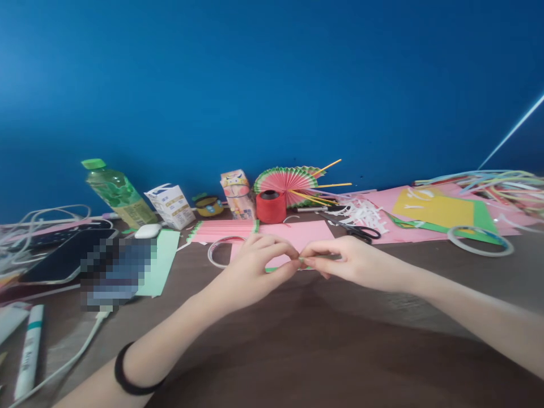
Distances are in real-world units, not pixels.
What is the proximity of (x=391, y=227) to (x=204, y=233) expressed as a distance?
405 mm

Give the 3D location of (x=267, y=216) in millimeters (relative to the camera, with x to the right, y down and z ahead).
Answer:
(-11, 37, 409)

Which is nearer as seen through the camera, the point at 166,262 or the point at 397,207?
the point at 166,262

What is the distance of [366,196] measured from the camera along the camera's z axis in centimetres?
50.4

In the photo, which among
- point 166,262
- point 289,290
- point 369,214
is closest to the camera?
point 289,290

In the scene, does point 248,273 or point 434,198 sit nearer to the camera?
point 248,273

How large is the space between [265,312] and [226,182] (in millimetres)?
345

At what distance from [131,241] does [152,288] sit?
185 millimetres

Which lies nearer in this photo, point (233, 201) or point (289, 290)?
point (289, 290)

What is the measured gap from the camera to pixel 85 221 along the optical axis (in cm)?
44.9

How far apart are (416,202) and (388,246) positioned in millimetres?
207

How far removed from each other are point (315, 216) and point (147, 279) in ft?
1.21

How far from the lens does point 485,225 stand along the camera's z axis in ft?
1.28

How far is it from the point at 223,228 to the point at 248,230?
6.0cm

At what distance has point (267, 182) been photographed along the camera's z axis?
0.41 m

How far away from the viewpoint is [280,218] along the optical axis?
1.388 ft

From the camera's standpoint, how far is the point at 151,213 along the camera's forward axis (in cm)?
42.8

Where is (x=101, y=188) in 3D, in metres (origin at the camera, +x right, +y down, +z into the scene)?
(-0.323, -0.038, 0.337)

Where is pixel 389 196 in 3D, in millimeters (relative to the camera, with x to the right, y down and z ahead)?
(313, -25, 491)

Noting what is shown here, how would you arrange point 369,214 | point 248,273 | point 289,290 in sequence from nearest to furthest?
point 248,273
point 289,290
point 369,214

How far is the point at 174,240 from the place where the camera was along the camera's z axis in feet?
1.24

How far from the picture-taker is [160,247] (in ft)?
1.17

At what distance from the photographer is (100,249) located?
1.097 feet
